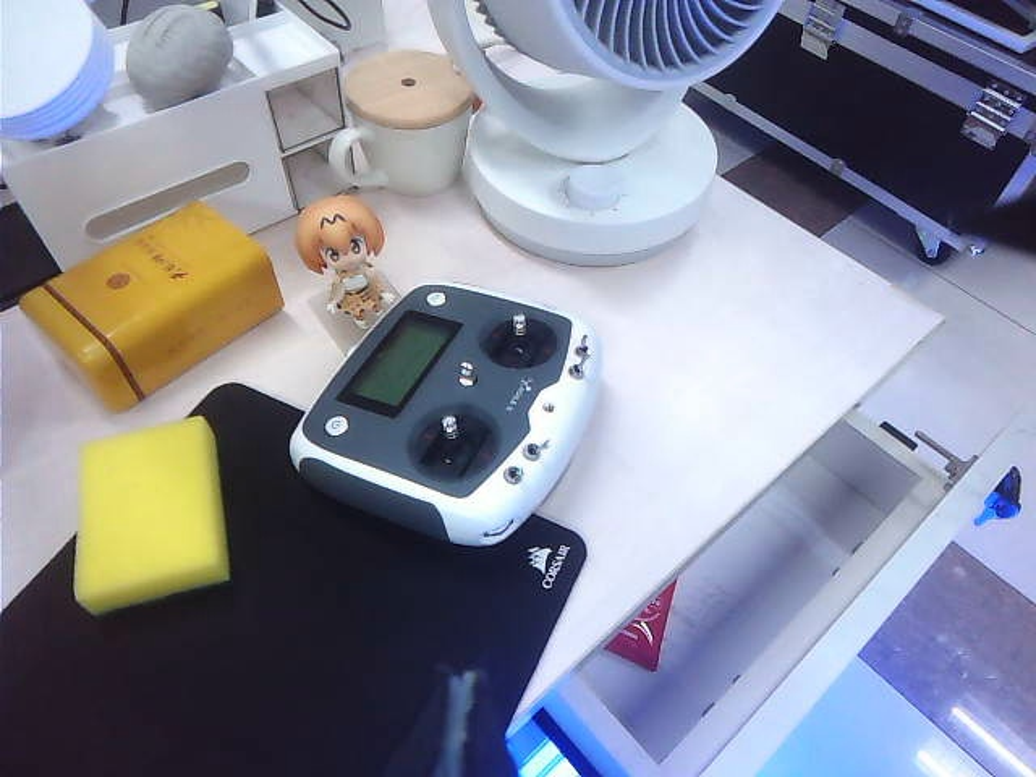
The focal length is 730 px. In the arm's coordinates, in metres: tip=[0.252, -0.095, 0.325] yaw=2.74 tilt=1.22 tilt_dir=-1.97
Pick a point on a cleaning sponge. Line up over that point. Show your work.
Cleaning sponge: at (151, 509)
Going straight down, the gripper lands: below the image
Error right in the image ≈ -0.202 m
Error up in the image ≈ 0.179 m
Image right, in the arm's axes = (cos(yaw), sin(yaw)) = (cos(2.74), sin(2.74)) = (-0.920, 0.391)
Image up, in the arm's axes = (-sin(yaw), cos(yaw)) = (-0.391, -0.920)
Move = error right * image right + error up * image up = -0.202 * (-0.920, 0.391) + 0.179 * (-0.391, -0.920) = (0.116, -0.244) m
Target = tip + move = (0.252, -0.095) + (0.116, -0.244) = (0.368, -0.339) m
Length of the move = sqrt(0.116^2 + (-0.244)^2) = 0.270 m
Lined up to begin with (within 0.02 m)? 0.270 >= 0.02, so no
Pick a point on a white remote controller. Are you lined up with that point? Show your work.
White remote controller: at (445, 407)
Going straight down, the gripper lands: below the image
Error right in the image ≈ -0.045 m
Error up in the image ≈ 0.243 m
Image right, in the arm's axes = (cos(yaw), sin(yaw)) = (cos(2.74), sin(2.74)) = (-0.920, 0.391)
Image up, in the arm's axes = (-sin(yaw), cos(yaw)) = (-0.391, -0.920)
Move = error right * image right + error up * image up = -0.045 * (-0.920, 0.391) + 0.243 * (-0.391, -0.920) = (-0.054, -0.241) m
Target = tip + move = (0.252, -0.095) + (-0.054, -0.241) = (0.198, -0.336) m
Length of the move = sqrt((-0.054)^2 + (-0.241)^2) = 0.247 m
Lined up (within 0.02 m)? 0.247 >= 0.02, so no
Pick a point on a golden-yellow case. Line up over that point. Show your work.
Golden-yellow case: at (154, 300)
Going straight down, the gripper lands: below the image
Error right in the image ≈ -0.233 m
Error up in the image ≈ 0.309 m
Image right, in the arm's axes = (cos(yaw), sin(yaw)) = (cos(2.74), sin(2.74)) = (-0.920, 0.391)
Image up, in the arm's axes = (-sin(yaw), cos(yaw)) = (-0.391, -0.920)
Move = error right * image right + error up * image up = -0.233 * (-0.920, 0.391) + 0.309 * (-0.391, -0.920) = (0.094, -0.375) m
Target = tip + move = (0.252, -0.095) + (0.094, -0.375) = (0.346, -0.470) m
Length of the move = sqrt(0.094^2 + (-0.375)^2) = 0.387 m
Lined up to begin with (within 0.02 m)? 0.387 >= 0.02, so no
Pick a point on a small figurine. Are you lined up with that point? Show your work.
Small figurine: at (347, 250)
Going straight down, the gripper lands: below the image
Error right in the image ≈ -0.117 m
Error up in the image ≈ 0.346 m
Image right, in the arm's axes = (cos(yaw), sin(yaw)) = (cos(2.74), sin(2.74)) = (-0.920, 0.391)
Image up, in the arm's axes = (-sin(yaw), cos(yaw)) = (-0.391, -0.920)
Move = error right * image right + error up * image up = -0.117 * (-0.920, 0.391) + 0.346 * (-0.391, -0.920) = (-0.028, -0.364) m
Target = tip + move = (0.252, -0.095) + (-0.028, -0.364) = (0.224, -0.459) m
Length of the move = sqrt((-0.028)^2 + (-0.364)^2) = 0.365 m
Lined up (within 0.02 m)? 0.365 >= 0.02, so no
